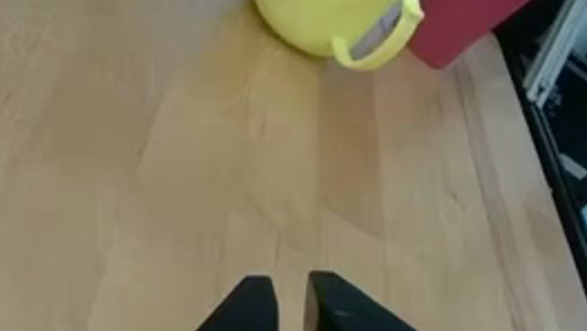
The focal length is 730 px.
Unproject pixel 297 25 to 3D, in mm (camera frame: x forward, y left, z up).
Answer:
(481, -1, 92)

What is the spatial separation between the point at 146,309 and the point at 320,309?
0.642 feet

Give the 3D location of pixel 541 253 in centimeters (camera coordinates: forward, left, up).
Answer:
(55.3, -17.9, -6.5)

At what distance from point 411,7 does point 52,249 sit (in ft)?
0.892

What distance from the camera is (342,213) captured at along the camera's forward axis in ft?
1.355

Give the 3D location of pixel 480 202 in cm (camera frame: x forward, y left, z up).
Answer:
(54.4, -13.4, -2.7)

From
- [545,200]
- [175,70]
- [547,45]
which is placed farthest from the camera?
[547,45]

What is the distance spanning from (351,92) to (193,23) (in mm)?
137

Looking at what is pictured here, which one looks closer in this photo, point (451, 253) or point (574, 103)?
point (451, 253)

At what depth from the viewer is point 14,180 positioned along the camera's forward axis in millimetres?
273

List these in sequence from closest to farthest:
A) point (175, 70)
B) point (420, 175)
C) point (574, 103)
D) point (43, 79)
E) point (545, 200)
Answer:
point (43, 79), point (175, 70), point (420, 175), point (545, 200), point (574, 103)

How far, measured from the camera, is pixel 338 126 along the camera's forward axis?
479mm

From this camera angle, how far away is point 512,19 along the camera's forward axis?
2.796 ft

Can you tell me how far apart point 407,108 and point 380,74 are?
0.112 feet

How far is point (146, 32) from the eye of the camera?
40.2 cm

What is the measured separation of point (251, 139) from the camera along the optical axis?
1.312ft

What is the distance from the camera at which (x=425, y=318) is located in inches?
15.64

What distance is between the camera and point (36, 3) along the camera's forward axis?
1.165ft

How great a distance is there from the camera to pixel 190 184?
342 mm

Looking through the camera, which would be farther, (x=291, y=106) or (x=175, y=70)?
(x=291, y=106)

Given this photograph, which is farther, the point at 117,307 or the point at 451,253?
the point at 451,253

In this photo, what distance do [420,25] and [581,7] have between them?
252 millimetres
